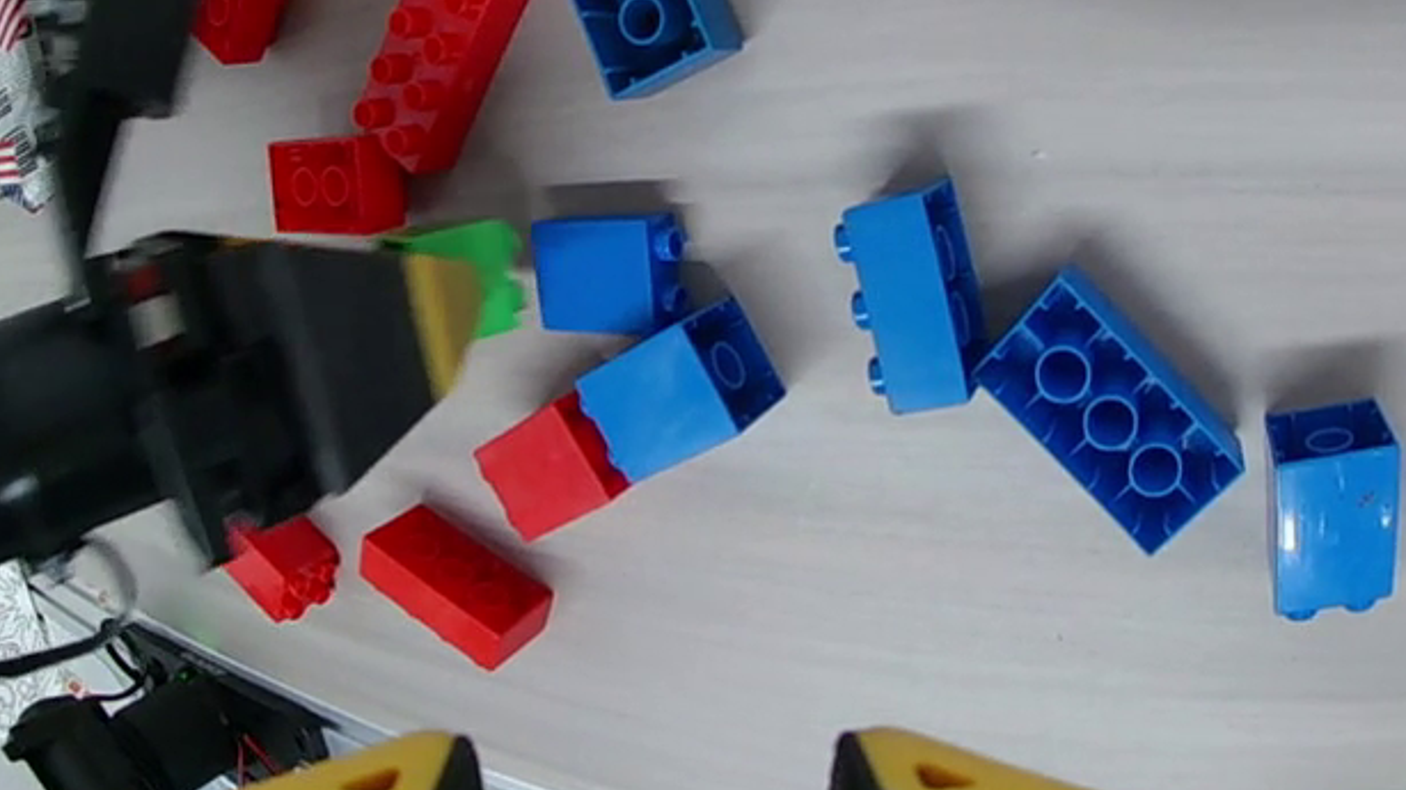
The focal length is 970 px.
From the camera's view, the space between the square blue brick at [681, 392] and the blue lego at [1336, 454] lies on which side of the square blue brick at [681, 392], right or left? right
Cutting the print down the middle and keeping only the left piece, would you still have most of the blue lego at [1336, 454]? no
